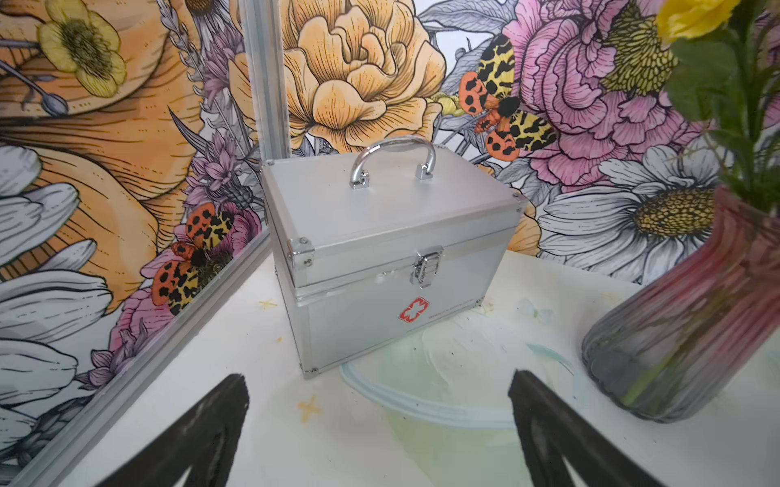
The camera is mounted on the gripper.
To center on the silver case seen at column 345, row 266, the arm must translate left.
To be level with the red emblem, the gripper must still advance 6.8 inches.
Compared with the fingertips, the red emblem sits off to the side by 1.6 inches right.
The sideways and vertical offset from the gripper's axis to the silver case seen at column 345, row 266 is 1.1 inches left and 1.1 inches down.
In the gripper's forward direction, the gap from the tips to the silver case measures 4.6 inches.
